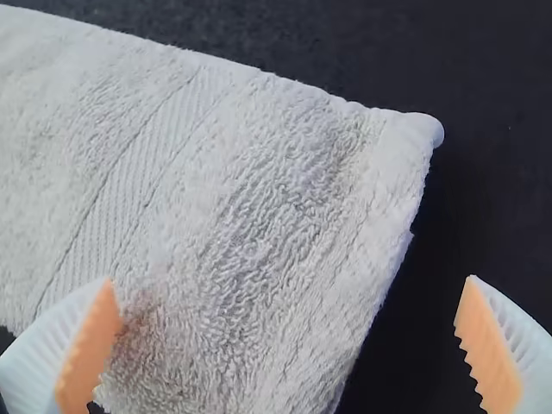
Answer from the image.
How much distance separates the camera from the spot at (496,115)?
Answer:
0.143 m
What's the as-the-crow-flies distance from the spot at (496,115) to the spot at (390,345)?
Answer:
0.084 m
Judging from the image, how far is the spot at (512,59) from the spot at (486,130)?
Answer:
0.034 m
